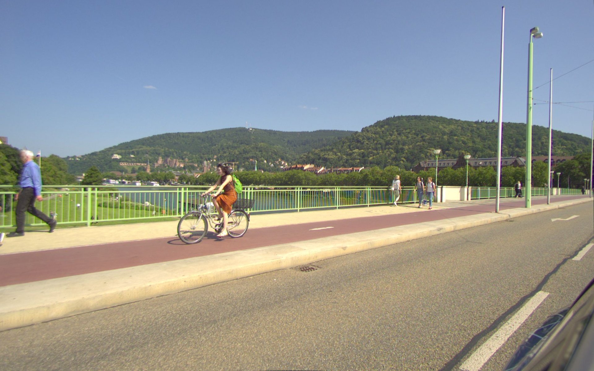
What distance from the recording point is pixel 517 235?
932cm

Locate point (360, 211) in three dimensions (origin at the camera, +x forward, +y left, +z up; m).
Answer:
(13.73, -3.00, -1.25)

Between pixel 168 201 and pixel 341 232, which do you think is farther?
pixel 168 201

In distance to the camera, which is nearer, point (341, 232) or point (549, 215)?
point (341, 232)

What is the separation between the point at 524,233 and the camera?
9799mm

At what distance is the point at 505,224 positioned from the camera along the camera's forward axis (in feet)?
39.3

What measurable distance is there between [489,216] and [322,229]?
28.7 feet

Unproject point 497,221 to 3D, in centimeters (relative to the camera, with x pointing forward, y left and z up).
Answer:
(1288, -857, -159)

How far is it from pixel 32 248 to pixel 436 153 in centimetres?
2136

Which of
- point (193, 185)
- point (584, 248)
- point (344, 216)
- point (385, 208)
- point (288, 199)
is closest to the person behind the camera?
point (584, 248)

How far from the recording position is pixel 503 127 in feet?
49.9

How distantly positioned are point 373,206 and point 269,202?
21.6ft

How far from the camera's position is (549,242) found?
8177 millimetres

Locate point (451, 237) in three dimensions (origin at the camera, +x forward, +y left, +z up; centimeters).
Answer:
(891, -459, -154)

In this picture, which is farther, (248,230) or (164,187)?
(164,187)

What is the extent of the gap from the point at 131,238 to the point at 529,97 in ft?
75.4

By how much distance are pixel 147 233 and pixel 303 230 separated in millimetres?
3863

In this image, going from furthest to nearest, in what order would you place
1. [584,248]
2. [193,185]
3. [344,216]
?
[344,216] → [193,185] → [584,248]

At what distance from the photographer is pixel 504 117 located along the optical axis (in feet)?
50.0

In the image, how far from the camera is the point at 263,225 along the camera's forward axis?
894 centimetres

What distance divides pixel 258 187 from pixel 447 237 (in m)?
6.43

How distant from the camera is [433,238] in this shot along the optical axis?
28.5 feet

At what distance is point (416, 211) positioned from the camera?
14.1 metres
